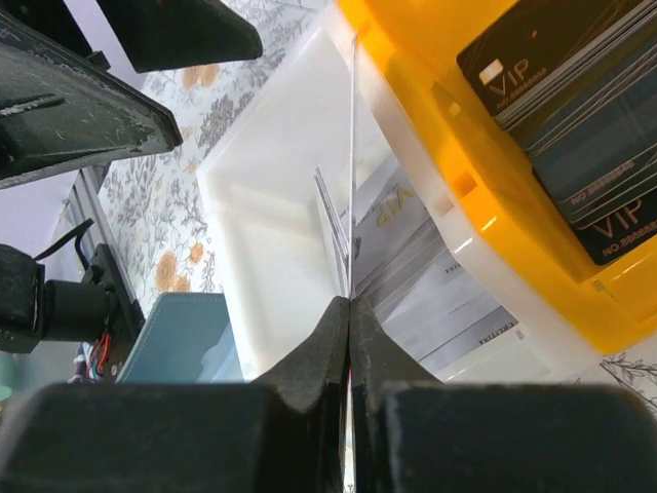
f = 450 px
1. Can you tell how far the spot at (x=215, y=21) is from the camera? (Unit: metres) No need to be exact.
0.20 m
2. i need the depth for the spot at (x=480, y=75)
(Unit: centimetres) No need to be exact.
22 cm
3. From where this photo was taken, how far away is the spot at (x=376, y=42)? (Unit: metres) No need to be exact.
0.17 m
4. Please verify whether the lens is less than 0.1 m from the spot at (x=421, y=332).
no
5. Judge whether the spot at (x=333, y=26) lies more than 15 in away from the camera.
no
